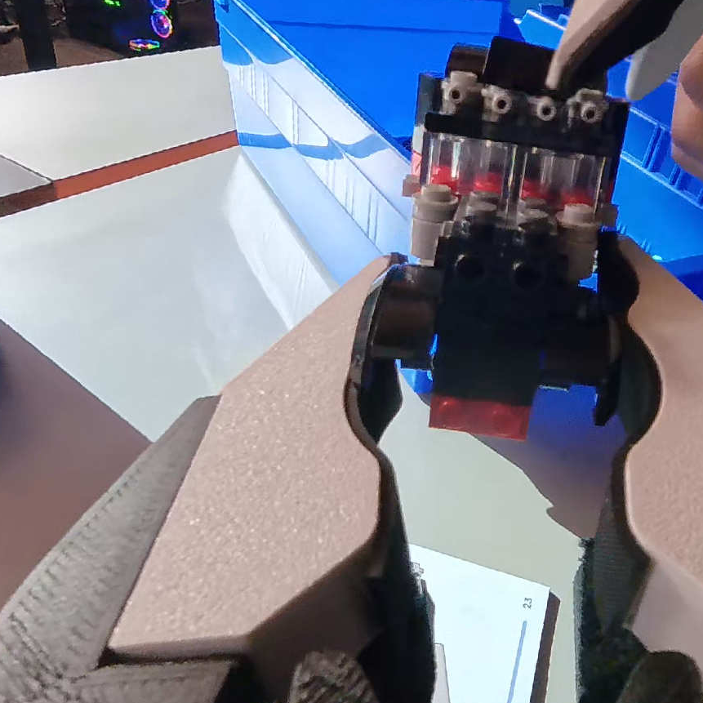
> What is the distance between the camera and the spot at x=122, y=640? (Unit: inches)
approximately 2.8 inches
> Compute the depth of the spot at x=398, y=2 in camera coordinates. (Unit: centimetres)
approximately 43.9 centimetres
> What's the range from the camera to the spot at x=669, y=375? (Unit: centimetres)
approximately 8.7 centimetres
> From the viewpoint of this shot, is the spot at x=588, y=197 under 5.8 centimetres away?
nope
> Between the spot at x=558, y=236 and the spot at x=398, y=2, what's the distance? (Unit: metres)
approximately 0.406 metres
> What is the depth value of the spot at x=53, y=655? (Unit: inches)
approximately 2.8 inches
